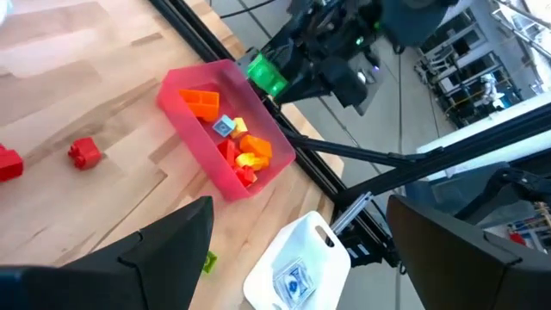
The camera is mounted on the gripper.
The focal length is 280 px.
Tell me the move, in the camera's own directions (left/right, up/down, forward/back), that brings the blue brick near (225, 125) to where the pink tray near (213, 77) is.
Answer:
3.8 centimeters left, then 11.2 centimeters up, then 5.8 centimeters forward
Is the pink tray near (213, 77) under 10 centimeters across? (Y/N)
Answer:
N
